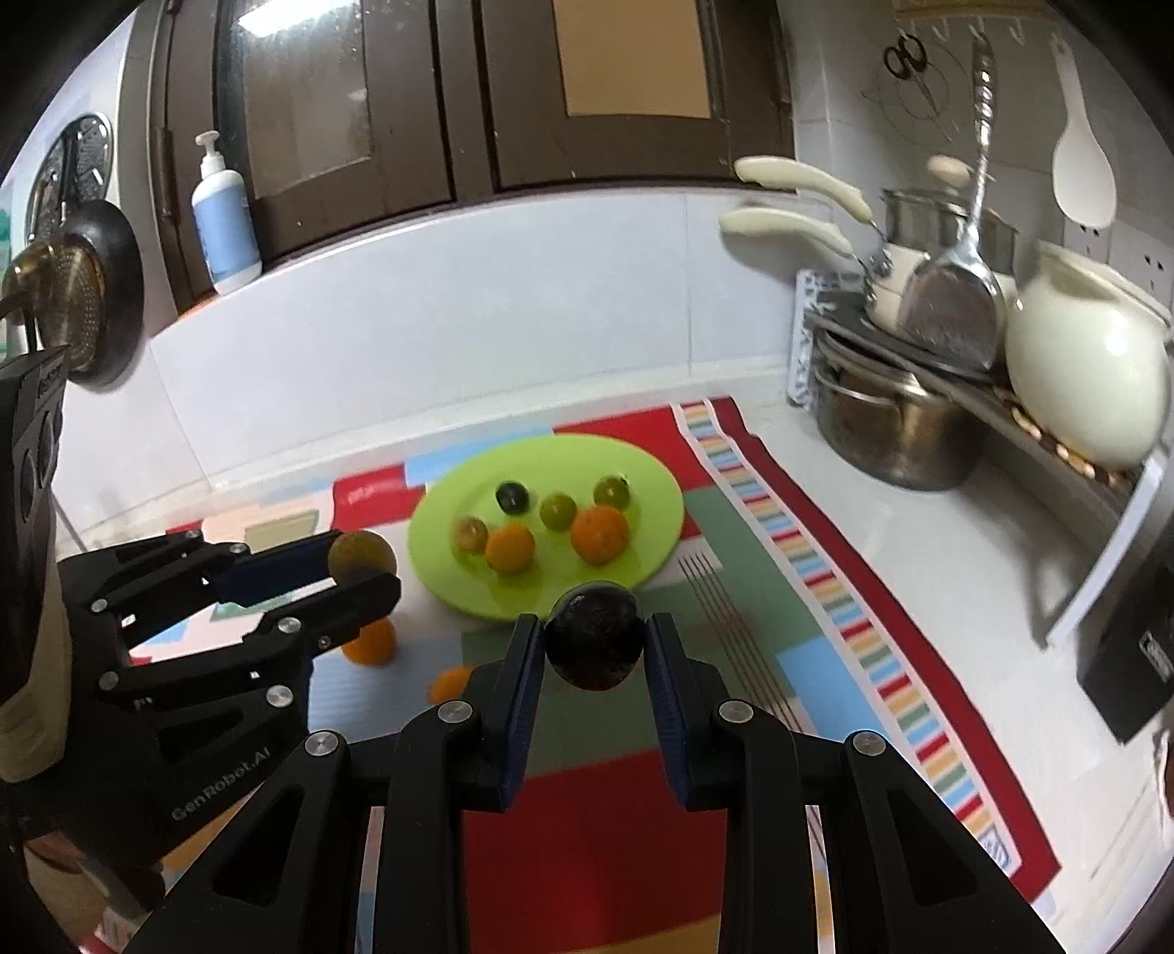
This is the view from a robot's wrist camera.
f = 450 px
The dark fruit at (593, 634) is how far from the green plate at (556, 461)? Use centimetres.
32 cm.
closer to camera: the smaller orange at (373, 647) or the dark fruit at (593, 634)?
The dark fruit.
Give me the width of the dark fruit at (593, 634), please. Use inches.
1 in.
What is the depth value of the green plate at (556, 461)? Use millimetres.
414 mm.
